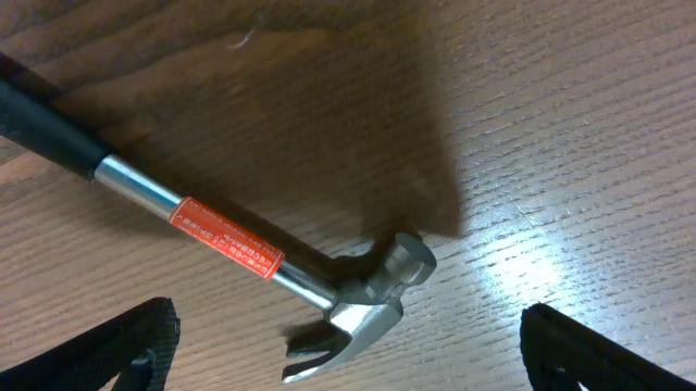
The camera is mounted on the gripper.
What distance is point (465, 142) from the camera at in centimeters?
10.7 cm.
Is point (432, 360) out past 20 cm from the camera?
No.
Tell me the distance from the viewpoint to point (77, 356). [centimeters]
6.3 cm.
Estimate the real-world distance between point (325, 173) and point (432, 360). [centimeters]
8.5 cm.
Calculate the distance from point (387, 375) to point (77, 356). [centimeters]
10.9 cm.
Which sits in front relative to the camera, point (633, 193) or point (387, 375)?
Point (633, 193).
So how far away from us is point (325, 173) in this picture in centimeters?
11.1 cm.
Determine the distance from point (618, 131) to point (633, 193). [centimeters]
2.2 cm.
